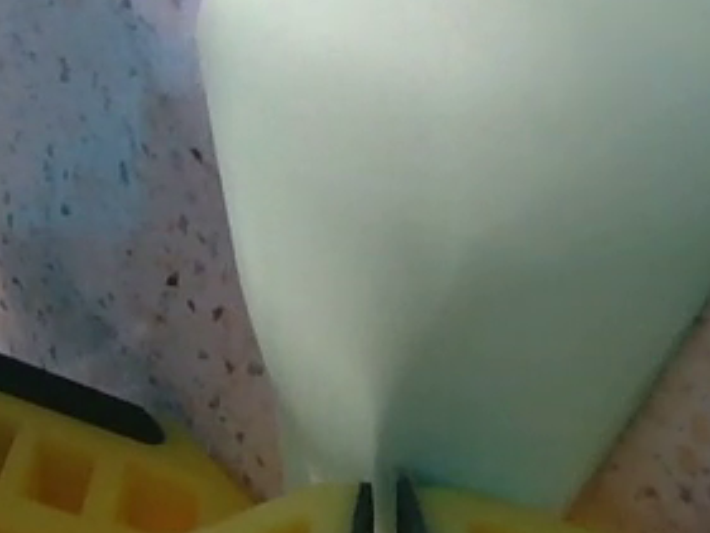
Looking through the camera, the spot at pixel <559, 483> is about 0.087 m away.
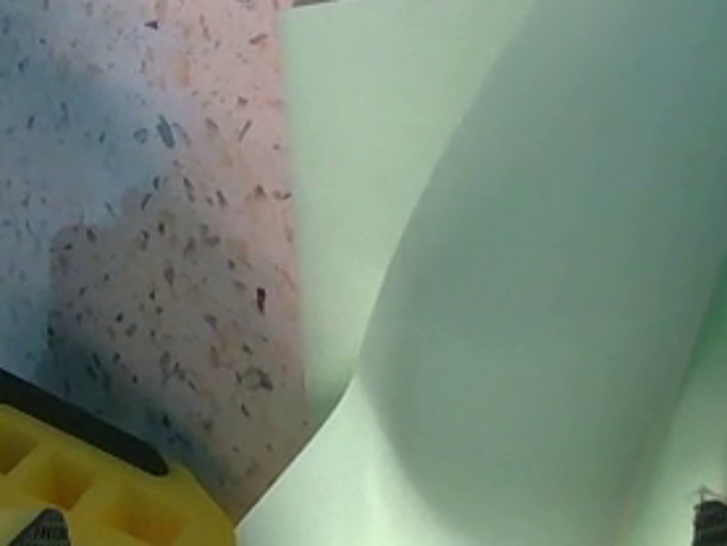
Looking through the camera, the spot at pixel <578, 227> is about 0.093 m away.
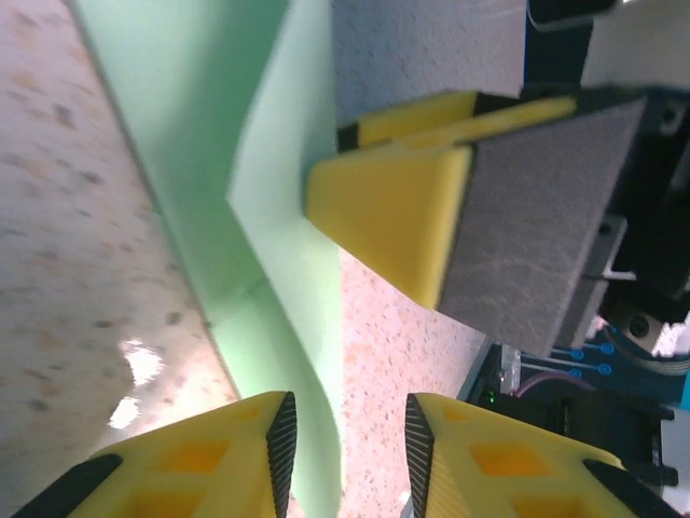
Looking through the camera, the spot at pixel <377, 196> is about 0.092 m away.
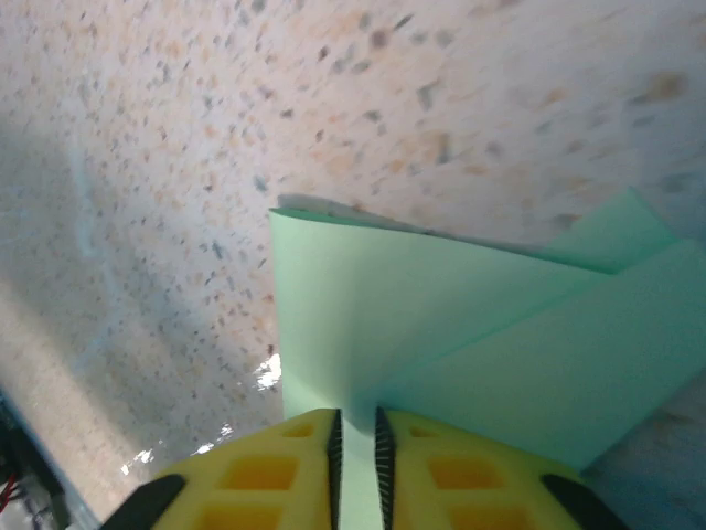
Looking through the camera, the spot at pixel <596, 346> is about 0.061 m away.
